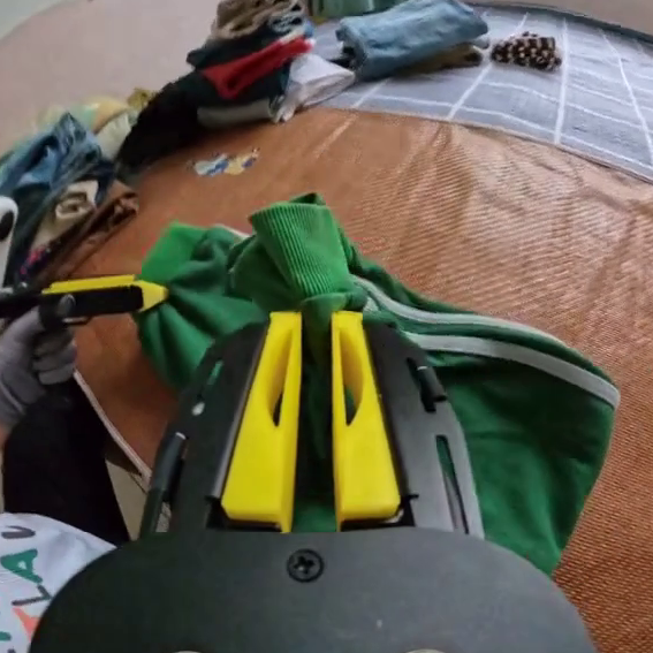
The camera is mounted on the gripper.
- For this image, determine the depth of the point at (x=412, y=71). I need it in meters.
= 0.68
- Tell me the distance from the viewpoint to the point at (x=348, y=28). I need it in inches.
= 28
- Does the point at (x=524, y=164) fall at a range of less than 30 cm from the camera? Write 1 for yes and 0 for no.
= 0
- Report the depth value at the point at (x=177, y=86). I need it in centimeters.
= 72
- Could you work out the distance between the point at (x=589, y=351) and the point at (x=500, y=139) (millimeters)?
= 423
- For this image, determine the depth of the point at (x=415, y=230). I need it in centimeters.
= 42
